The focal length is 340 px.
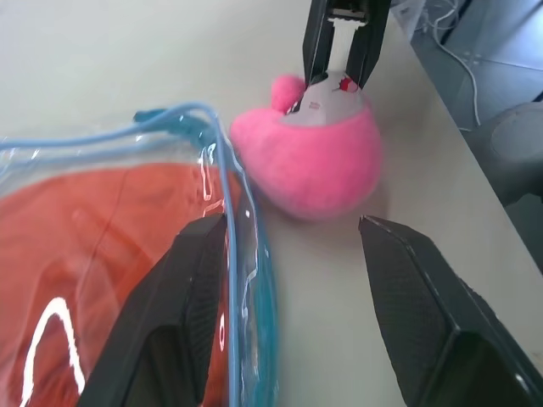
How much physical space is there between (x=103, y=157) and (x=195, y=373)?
22.2 centimetres

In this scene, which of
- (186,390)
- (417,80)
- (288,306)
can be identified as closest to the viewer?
(186,390)

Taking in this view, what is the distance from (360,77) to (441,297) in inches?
7.01

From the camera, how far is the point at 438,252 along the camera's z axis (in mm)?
72

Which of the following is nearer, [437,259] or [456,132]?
[437,259]

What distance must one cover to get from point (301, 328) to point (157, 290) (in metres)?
0.107

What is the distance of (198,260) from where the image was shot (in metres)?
0.070

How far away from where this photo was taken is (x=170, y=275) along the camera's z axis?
0.216 feet

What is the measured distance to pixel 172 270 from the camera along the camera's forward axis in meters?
0.067

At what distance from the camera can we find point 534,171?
0.338 metres

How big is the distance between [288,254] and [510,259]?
113 mm

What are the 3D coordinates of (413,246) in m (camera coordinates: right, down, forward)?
(0.031, 0.009, 0.073)

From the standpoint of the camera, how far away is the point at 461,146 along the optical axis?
0.671 feet

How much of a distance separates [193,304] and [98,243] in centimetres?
13.3

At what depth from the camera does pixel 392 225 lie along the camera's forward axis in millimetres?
85

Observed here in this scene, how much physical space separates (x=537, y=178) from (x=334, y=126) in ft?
0.977

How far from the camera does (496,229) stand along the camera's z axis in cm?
17.7

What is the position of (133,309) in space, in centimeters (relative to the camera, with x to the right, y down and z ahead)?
(-2.6, 1.9, 6.2)

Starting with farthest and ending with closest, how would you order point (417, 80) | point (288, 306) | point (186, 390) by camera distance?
point (417, 80)
point (288, 306)
point (186, 390)

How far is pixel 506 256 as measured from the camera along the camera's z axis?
0.169 meters

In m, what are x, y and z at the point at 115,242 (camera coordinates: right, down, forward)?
(-0.081, 0.020, 0.173)

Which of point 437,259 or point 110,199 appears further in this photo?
point 110,199
